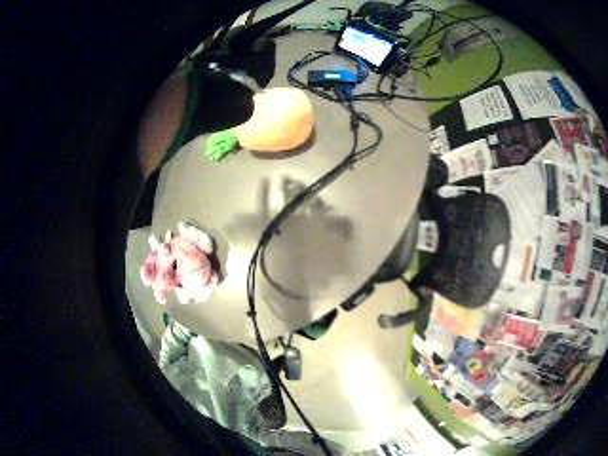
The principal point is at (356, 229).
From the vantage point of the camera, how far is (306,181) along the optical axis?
0.229 metres

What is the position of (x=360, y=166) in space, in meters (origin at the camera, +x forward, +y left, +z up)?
(0.260, -0.006, 0.112)

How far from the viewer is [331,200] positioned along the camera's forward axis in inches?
9.75

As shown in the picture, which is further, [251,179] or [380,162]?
[380,162]

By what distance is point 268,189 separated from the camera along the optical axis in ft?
0.679

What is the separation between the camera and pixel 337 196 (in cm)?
25.1

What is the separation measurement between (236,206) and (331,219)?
156 mm

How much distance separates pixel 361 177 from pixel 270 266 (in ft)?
0.701

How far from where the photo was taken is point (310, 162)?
227mm

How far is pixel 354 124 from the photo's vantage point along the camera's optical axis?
240 millimetres

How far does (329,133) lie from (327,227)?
0.161 m

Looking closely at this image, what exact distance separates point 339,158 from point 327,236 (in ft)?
0.435

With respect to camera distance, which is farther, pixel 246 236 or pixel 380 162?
pixel 380 162

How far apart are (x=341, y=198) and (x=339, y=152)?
0.080 meters

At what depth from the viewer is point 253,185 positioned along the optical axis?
19.7 centimetres

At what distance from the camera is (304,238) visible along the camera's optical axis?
0.776 feet

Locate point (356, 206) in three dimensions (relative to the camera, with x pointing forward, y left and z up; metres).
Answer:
(0.265, 0.000, 0.041)

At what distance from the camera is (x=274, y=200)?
21.2cm

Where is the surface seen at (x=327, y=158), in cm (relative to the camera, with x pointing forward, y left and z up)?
(23.8, 4.7, 11.8)

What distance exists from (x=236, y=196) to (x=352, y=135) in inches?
8.71
